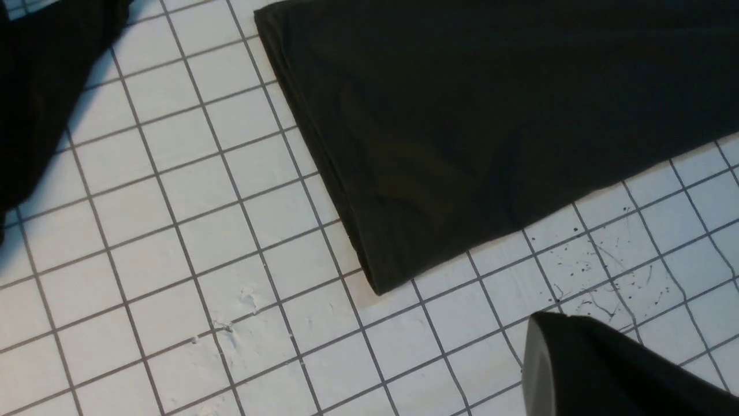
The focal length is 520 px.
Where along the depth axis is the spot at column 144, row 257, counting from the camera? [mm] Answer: 364mm.
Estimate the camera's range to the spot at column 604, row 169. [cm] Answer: 41.8cm.
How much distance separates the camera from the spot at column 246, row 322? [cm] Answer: 36.3cm.
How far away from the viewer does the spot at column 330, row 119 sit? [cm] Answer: 39.5cm.
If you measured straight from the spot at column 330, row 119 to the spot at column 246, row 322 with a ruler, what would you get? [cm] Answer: 16.0cm.
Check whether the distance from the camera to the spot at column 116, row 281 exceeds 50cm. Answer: No.
